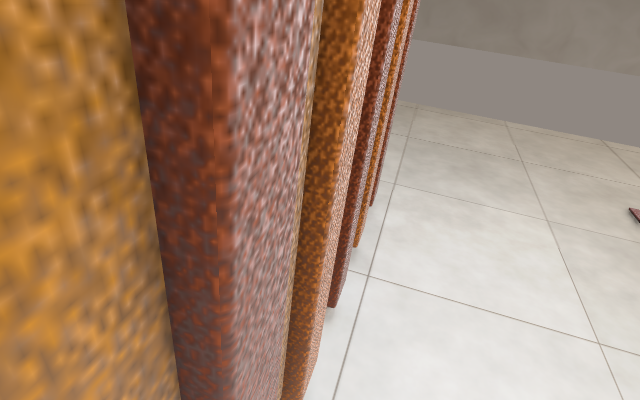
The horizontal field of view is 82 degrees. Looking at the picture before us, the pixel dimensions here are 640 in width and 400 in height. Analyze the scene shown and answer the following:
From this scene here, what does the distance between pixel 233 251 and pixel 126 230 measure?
0.039 metres

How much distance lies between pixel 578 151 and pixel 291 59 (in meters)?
2.096

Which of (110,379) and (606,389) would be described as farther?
(606,389)

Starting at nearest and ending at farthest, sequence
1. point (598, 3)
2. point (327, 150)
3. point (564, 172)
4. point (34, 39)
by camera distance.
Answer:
1. point (34, 39)
2. point (327, 150)
3. point (564, 172)
4. point (598, 3)

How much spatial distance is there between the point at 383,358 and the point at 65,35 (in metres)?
0.709

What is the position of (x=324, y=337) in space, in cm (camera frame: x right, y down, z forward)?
(0.9, 26.5, 71.3)

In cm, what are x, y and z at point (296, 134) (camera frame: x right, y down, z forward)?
(-1.2, -3.3, 18.9)

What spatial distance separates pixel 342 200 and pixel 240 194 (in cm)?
28.3

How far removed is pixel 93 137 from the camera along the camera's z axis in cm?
10.6

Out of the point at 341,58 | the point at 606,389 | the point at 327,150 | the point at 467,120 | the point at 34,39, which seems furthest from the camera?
the point at 467,120

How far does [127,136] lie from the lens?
118 millimetres

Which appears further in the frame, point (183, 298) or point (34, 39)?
point (183, 298)

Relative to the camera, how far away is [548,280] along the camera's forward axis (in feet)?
3.080

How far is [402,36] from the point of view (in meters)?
0.635

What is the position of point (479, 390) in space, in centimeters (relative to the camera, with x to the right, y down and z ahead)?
(28.2, 33.7, 65.6)

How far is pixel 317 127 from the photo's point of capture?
32.2 cm

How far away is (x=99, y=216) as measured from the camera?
0.378 ft

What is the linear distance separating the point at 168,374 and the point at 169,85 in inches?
5.71

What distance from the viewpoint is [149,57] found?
11.1 centimetres

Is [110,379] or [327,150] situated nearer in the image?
[110,379]

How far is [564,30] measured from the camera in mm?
4335

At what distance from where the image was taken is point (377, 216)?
1101 mm

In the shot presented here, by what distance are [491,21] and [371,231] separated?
180.01 inches
